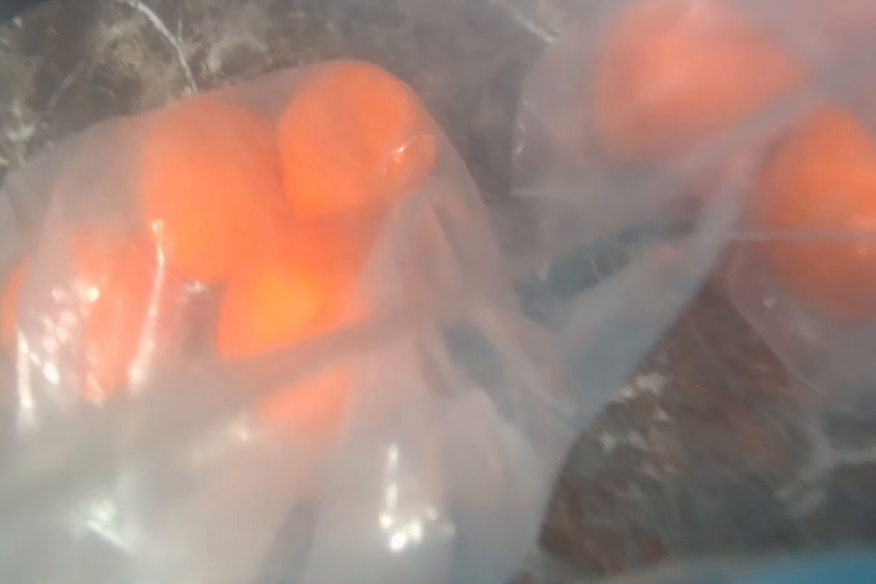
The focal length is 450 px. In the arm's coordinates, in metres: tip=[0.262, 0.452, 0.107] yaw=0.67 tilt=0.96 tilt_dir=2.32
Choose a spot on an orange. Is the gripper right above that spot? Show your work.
Orange: at (832, 190)
Going straight down, the gripper lands at: (403, 518)
Offset right in the image ≈ 0.147 m
Offset up in the image ≈ 0.089 m
Image right, in the arm's axes = (cos(yaw), sin(yaw)) = (cos(0.67), sin(0.67)) = (0.784, 0.621)
Image up, in the arm's axes = (-sin(yaw), cos(yaw)) = (-0.621, 0.784)
Move = offset right × image right + offset up × image up = 0.147 × (0.784, 0.621) + 0.089 × (-0.621, 0.784) = (0.060, 0.161) m
New position = tip + move = (0.262, 0.452) + (0.060, 0.161) = (0.322, 0.613) m
Length of the move = √(0.060² + 0.161²) = 0.172 m
Lined up (within 0.02 m)? 0.172 ≥ 0.02, so no
